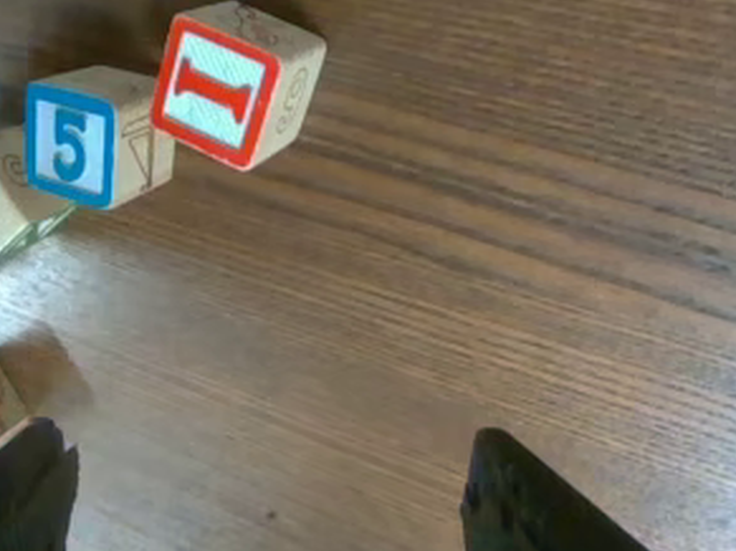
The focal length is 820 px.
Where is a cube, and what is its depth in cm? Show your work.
Position in the image: (239, 69)
Edge pixels: (165, 61), (306, 108)
Size in the image = sqrt((306 - 165)^2 + (108 - 61)^2) = 149 px
Physical size: about 3.8 cm
Depth = focal length * physical size / size in the image = 820 * 3.8 / 149 = 20.9 cm
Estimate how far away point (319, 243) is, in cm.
22.8
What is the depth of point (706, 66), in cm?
17.5
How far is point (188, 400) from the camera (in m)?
0.264
